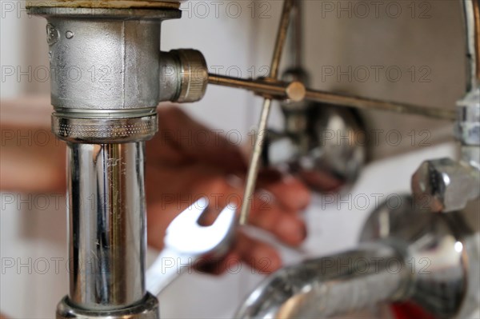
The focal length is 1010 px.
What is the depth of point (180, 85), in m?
0.41
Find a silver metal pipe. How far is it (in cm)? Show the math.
Location: (106, 225)
Opposite edges: (106, 145), (106, 309)
Size in pixels = 309 − 145 = 164 px
Physical size ≈ 6.4 cm
Depth = focal length × physical size / size in pixels = 1010 × 6.4 / 164 = 39.4 cm
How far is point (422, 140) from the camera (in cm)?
55.4
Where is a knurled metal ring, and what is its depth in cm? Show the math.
Location: (104, 129)
Opposite edges: (52, 129), (158, 129)
Size in pixels = 158 − 52 = 106 px
Physical size ≈ 4.0 cm
Depth = focal length × physical size / size in pixels = 1010 × 4.0 / 106 = 38.1 cm
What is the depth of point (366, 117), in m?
0.58
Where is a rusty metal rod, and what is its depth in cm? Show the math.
Location: (331, 98)
Opposite edges: (209, 79), (456, 117)
Size in pixels = √((456 − 209)² + (117 − 79)²) = 250 px
Physical size ≈ 11.7 cm
Depth = focal length × physical size / size in pixels = 1010 × 11.7 / 250 = 47.3 cm
